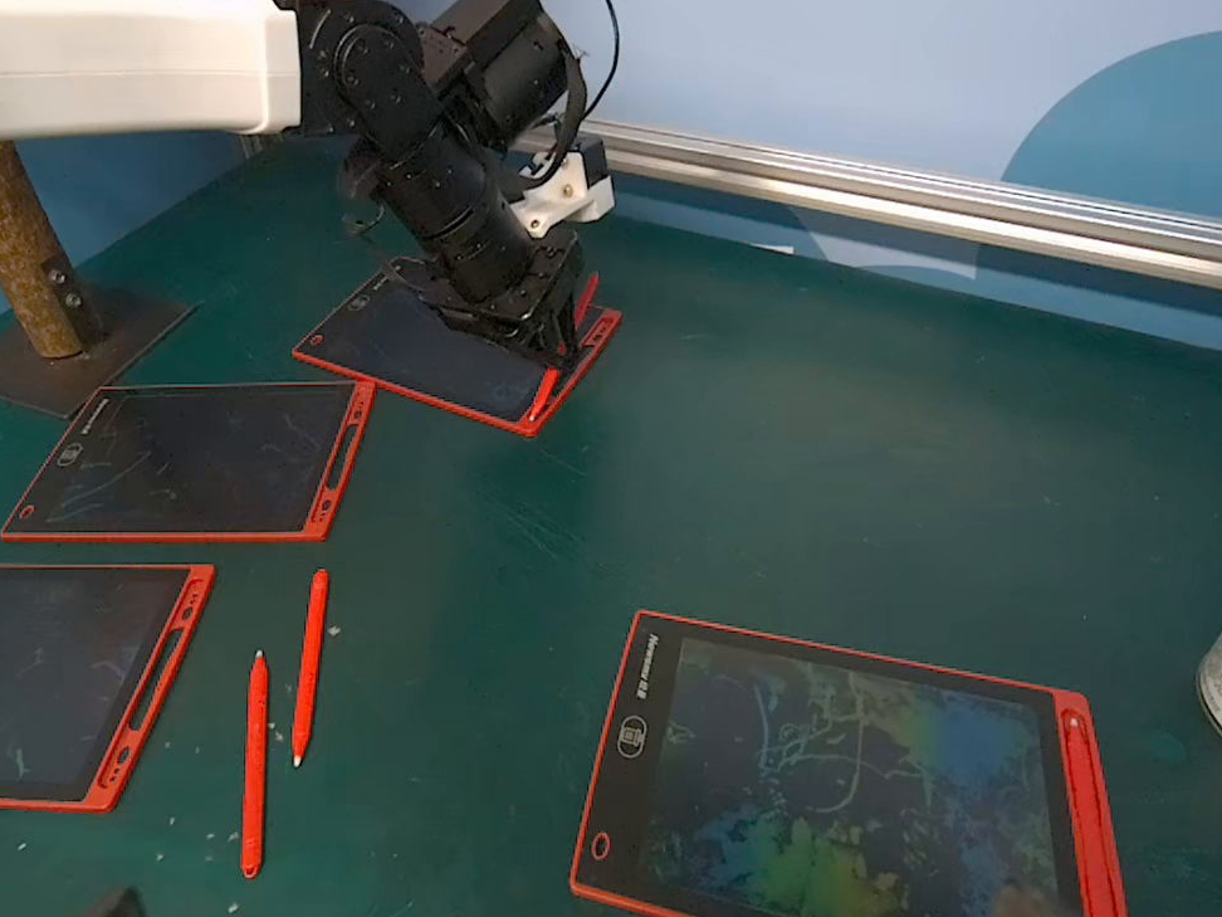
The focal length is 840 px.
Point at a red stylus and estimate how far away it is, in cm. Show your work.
Pixel: (316, 614)
Edge pixels: (296, 766), (321, 570)
Size in pixels = sqrt((321 - 296)**2 + (766 - 570)**2) = 198 px
True size ~ 11.4 cm
Distance from the camera = focal length * true size / size in pixels = 840 * 11.4 / 198 = 48.4 cm
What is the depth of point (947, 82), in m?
0.596
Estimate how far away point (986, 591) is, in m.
0.472
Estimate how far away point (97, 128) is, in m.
0.355
